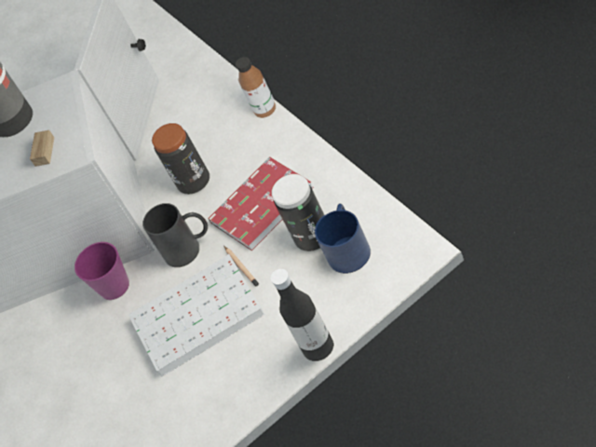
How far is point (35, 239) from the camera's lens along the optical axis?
2.63 meters

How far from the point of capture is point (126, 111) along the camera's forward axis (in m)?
2.85

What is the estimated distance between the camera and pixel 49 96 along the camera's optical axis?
8.700ft

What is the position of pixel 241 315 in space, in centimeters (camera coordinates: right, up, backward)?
(-10.4, -16.9, -254.7)

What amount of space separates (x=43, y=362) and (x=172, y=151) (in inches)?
18.77

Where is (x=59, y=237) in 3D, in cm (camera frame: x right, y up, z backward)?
(-45.6, -2.8, -263.8)

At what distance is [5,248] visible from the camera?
262.3 cm

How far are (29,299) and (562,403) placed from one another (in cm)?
133.9

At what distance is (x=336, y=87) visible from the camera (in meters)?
4.17

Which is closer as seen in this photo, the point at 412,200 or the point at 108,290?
the point at 108,290

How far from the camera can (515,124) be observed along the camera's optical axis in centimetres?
388.0

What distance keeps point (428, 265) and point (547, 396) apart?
3.202 ft

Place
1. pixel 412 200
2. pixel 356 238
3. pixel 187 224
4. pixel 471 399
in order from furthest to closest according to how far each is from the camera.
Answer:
1. pixel 412 200
2. pixel 471 399
3. pixel 187 224
4. pixel 356 238

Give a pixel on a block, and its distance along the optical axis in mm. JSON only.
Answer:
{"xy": [42, 148], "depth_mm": 2536}

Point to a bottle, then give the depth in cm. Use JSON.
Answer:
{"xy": [255, 88], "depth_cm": 279.1}

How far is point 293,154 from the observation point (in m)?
2.77

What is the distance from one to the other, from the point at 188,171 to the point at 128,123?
8.43 inches

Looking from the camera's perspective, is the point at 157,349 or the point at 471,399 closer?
the point at 157,349

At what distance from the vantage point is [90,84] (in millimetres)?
2712
